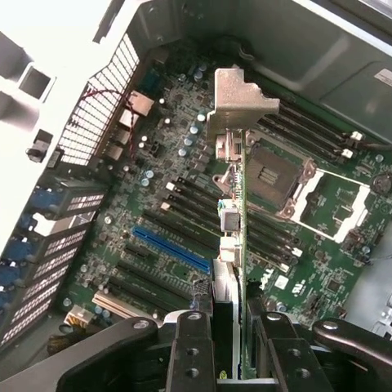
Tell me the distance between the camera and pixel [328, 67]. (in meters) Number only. 0.264
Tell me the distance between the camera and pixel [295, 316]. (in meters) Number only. 0.347
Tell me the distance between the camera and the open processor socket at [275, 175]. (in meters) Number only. 0.341
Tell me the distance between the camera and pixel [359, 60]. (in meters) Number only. 0.233
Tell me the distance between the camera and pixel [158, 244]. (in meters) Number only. 0.339
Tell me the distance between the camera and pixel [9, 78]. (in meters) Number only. 0.359
